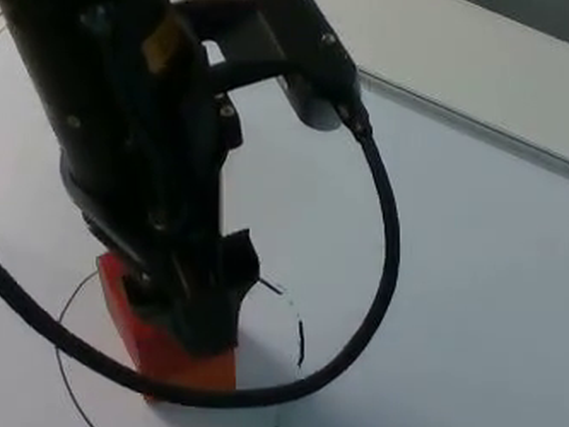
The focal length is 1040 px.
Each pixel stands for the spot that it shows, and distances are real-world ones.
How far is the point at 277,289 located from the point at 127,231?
203 mm

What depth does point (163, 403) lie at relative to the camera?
0.550m

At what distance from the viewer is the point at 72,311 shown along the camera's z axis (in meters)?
0.583

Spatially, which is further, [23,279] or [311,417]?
[23,279]

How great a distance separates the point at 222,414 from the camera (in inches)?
21.48

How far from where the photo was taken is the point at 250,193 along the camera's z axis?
0.639 meters

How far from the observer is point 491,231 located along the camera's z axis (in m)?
0.628

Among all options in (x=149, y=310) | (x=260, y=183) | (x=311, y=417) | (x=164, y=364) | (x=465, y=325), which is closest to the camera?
(x=149, y=310)

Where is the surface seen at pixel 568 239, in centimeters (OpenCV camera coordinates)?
(17.2, 1.6, 62.6)

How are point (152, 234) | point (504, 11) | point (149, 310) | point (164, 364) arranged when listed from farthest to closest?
point (504, 11)
point (164, 364)
point (149, 310)
point (152, 234)

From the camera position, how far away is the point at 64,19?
330 millimetres

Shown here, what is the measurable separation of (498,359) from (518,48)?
265mm

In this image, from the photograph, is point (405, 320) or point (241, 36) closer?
point (241, 36)

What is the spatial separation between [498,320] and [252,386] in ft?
0.483

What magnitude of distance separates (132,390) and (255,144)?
0.692 ft

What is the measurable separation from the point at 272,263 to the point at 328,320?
0.051 metres

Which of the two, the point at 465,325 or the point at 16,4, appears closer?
the point at 16,4

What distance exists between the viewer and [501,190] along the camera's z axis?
64.9 centimetres

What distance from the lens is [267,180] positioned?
0.647m

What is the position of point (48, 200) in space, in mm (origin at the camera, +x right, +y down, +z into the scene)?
(-140, -7, 633)

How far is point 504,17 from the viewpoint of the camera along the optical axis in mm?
763

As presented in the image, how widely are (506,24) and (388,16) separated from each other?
3.35 inches

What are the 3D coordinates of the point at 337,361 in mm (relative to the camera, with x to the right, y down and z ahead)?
(28, 80, 558)
